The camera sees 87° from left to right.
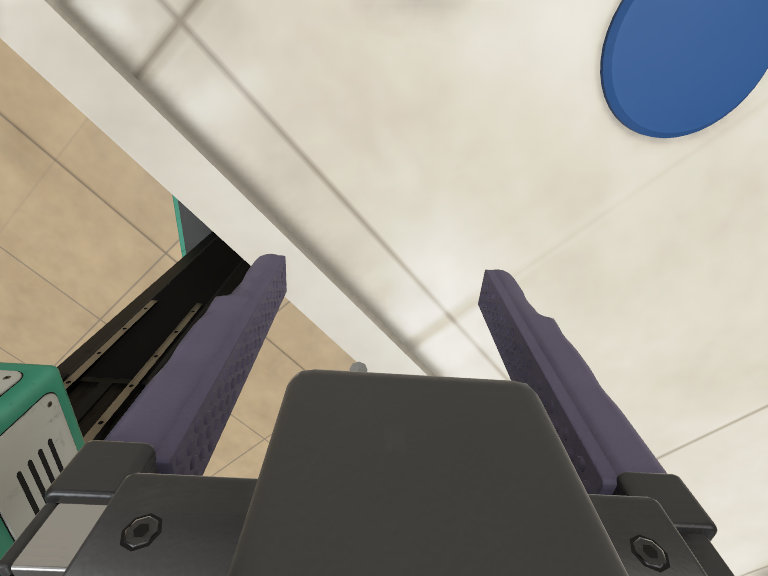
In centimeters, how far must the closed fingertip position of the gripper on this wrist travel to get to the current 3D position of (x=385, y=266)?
17.9

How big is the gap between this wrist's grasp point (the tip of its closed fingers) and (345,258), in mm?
180

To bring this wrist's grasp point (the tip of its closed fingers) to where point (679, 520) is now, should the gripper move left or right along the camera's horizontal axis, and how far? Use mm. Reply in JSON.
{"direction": "right", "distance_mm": 50}

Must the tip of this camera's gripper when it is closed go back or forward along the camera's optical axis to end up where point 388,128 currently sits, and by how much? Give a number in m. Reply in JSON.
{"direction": "forward", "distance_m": 0.129}

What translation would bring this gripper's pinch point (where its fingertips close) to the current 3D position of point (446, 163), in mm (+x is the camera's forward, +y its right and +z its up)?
(140, 47, 92)

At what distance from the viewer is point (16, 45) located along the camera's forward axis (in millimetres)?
260

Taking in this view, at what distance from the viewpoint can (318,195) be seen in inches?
12.58

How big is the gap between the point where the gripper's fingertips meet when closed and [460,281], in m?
0.197

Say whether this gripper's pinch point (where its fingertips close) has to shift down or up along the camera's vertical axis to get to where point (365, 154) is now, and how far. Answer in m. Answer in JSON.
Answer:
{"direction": "up", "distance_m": 0.098}

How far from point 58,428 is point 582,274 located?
405mm

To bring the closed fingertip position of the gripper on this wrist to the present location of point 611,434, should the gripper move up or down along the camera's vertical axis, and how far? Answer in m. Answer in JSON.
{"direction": "down", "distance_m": 0.035}

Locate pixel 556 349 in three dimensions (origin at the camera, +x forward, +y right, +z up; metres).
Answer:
(0.115, 0.049, -0.017)

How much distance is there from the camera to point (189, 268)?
803 millimetres

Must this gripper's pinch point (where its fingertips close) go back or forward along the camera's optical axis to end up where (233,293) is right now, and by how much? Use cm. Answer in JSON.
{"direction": "back", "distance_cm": 3.8}

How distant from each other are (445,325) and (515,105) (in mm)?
190

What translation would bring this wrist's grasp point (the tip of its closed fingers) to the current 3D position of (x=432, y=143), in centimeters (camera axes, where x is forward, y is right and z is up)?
(13.3, 3.6, 10.5)

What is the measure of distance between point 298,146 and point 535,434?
29.8cm

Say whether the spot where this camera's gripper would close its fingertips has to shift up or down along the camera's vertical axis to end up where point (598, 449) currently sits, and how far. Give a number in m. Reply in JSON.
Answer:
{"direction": "down", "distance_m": 0.037}

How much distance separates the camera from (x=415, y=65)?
279mm

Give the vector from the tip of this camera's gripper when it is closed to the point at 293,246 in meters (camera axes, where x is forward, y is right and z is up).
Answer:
(0.154, -0.073, 0.030)
